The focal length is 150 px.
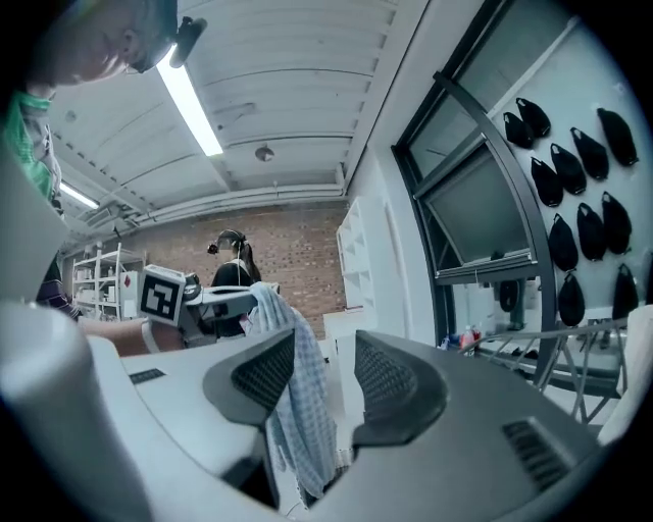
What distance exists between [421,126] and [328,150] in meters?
1.22

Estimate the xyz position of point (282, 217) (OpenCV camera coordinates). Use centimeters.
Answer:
(-66.2, -62.6, 244.5)

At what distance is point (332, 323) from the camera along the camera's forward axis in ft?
5.18

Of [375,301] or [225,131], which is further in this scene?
[225,131]

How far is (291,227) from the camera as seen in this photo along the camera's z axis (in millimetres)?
2426

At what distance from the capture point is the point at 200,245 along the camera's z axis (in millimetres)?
2211

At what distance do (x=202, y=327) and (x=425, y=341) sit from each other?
1615 mm

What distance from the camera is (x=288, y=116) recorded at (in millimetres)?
1332

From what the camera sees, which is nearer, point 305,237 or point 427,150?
point 427,150

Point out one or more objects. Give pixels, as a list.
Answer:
- garment [296,408]

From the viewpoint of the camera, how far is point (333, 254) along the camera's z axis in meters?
2.41

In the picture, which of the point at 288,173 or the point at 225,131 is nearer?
the point at 225,131

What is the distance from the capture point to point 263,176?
2.24 meters

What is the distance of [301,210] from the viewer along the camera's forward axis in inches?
98.54

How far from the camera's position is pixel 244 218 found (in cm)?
237.8

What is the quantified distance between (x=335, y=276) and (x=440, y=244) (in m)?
1.49

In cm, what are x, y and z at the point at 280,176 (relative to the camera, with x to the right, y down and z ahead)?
(-69.4, -129.5, 232.2)

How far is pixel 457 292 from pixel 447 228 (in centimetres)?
62.1
